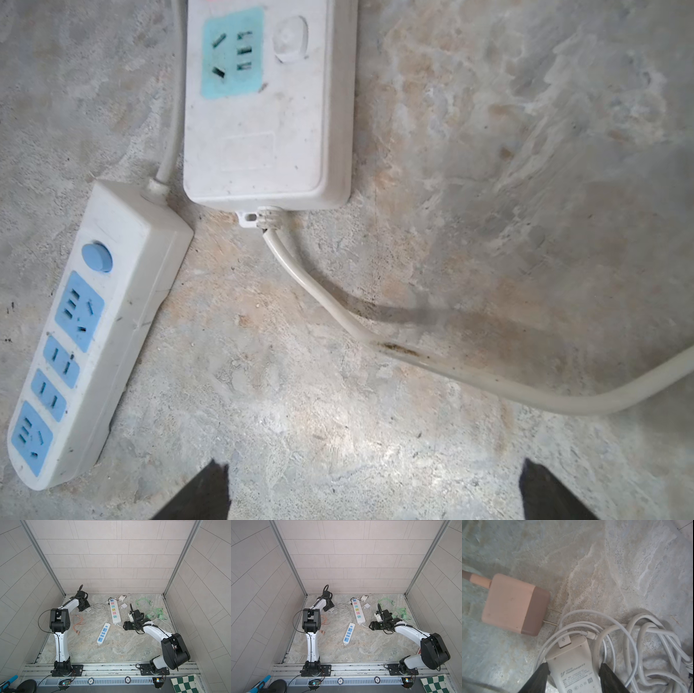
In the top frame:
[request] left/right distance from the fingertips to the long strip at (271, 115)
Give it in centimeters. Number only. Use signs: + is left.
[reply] 4.2
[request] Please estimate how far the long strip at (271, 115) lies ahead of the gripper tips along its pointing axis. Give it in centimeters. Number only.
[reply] 10.4
